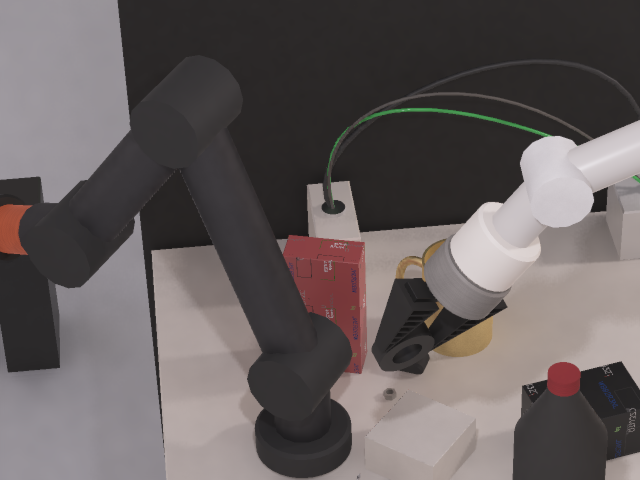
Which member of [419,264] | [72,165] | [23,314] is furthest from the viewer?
[72,165]

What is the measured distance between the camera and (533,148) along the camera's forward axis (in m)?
2.030

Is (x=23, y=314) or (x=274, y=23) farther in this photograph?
(x=23, y=314)

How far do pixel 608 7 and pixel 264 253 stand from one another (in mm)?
561

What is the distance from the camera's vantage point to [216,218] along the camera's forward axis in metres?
2.240

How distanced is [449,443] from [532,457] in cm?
29.0

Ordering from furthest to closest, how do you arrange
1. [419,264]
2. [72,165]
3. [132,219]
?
[72,165] → [419,264] → [132,219]

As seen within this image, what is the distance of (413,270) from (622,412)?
391mm

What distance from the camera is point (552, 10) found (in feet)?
8.369

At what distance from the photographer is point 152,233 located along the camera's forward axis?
2695 mm

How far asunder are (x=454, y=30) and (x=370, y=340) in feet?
1.211

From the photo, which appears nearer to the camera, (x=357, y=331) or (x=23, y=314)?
(x=357, y=331)

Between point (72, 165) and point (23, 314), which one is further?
point (72, 165)

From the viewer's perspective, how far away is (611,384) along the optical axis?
239.5 centimetres

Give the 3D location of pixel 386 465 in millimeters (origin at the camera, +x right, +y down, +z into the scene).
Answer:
(71, 241, 2374)

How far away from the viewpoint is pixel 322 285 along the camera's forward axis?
8.019ft

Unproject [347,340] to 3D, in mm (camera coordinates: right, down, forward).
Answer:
(29, 106, 2357)

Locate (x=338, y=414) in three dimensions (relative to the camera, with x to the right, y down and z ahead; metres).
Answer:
(0.020, 0.189, 2.416)

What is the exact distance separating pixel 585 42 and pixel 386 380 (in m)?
0.459

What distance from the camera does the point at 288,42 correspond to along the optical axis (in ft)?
8.340

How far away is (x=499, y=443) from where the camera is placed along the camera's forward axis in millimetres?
2423

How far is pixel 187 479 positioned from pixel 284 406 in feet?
0.479

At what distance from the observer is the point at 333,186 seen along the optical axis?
264.8cm
